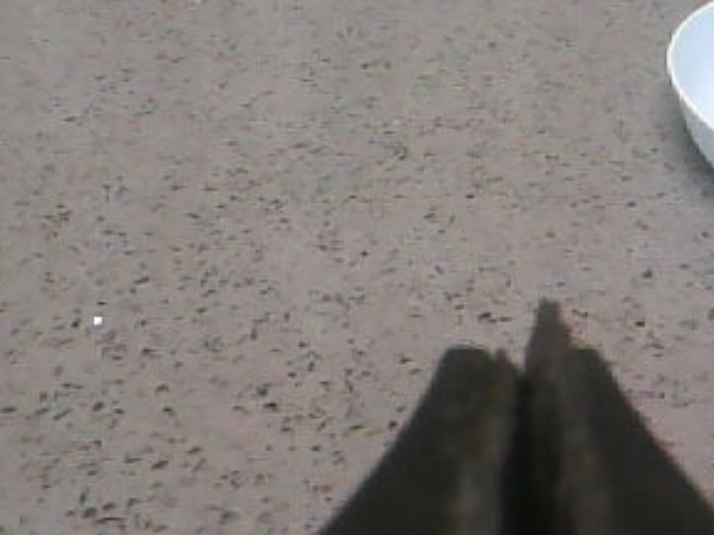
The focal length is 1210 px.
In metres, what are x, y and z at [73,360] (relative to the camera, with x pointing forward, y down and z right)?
(0.257, 0.018, -0.056)

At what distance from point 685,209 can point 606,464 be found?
0.706ft

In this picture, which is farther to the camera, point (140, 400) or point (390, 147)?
point (390, 147)

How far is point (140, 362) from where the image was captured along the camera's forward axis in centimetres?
25.4

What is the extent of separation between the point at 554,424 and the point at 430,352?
0.148m

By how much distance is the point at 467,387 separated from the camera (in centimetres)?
10.9

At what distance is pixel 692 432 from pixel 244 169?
0.146 metres

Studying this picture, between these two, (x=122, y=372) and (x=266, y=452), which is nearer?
(x=266, y=452)

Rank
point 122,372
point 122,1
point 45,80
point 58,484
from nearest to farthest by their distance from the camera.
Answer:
point 58,484 → point 122,372 → point 45,80 → point 122,1

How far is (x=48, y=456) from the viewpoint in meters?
0.232

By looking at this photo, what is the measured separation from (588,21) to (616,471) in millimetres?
340

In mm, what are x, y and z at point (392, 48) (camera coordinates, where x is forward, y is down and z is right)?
(395, -72, 11)

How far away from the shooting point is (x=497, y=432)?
101 mm

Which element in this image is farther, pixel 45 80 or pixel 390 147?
pixel 45 80

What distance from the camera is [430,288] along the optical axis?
0.271 m

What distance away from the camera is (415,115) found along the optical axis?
350 millimetres

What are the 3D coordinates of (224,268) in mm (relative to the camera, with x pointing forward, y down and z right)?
(283, 0, -30)

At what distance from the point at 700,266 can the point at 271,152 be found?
12.2 cm

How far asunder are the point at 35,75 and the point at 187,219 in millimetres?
109

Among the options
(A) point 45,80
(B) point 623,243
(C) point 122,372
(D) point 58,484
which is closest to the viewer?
(D) point 58,484

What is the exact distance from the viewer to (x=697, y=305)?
0.261 m

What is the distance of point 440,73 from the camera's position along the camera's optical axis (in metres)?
0.376

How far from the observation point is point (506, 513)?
0.092 meters
